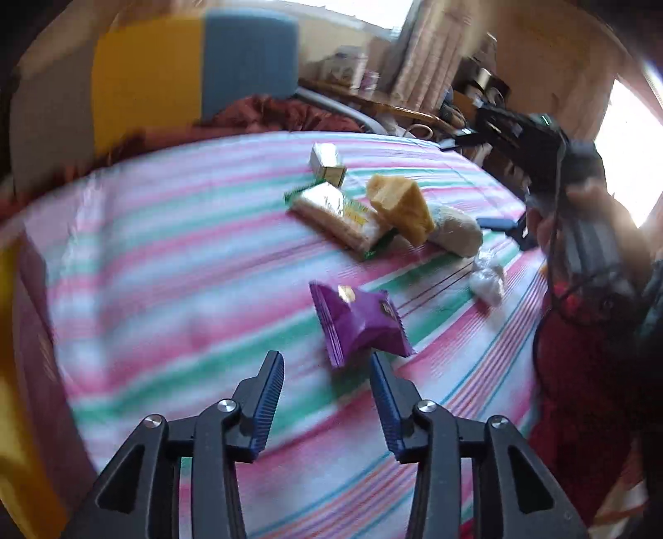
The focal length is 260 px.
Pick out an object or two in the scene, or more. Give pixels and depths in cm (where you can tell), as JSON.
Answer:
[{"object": "green-edged wafer pack", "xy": [337, 217], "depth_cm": 23.2}, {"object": "yellow sponge", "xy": [402, 204], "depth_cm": 21.6}, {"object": "crumpled clear plastic bag", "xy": [489, 278]}, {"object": "cream knit glove", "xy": [456, 229], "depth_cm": 24.8}, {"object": "purple snack packet", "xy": [359, 321], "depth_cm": 13.4}, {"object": "small green-and-white box", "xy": [327, 163], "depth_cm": 28.5}]

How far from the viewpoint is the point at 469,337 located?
20.2 centimetres

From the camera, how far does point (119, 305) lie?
0.473 feet

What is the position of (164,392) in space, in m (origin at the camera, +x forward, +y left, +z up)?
(0.121, 0.097, -0.062)

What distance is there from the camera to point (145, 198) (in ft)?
0.715

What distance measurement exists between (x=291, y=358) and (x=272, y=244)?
105 mm

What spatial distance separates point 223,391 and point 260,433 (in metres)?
0.075

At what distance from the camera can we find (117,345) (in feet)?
0.422

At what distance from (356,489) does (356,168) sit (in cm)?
38.8

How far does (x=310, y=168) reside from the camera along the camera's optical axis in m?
0.323

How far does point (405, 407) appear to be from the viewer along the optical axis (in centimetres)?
7.7

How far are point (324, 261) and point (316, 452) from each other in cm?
15.0

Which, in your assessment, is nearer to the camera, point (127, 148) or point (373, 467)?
point (373, 467)

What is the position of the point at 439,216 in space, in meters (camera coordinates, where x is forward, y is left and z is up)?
(0.250, -0.124, 0.079)

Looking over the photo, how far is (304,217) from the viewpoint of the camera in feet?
0.818

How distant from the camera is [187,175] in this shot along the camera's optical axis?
25.8 centimetres

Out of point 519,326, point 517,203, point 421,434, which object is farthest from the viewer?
point 517,203

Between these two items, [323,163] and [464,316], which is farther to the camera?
[323,163]
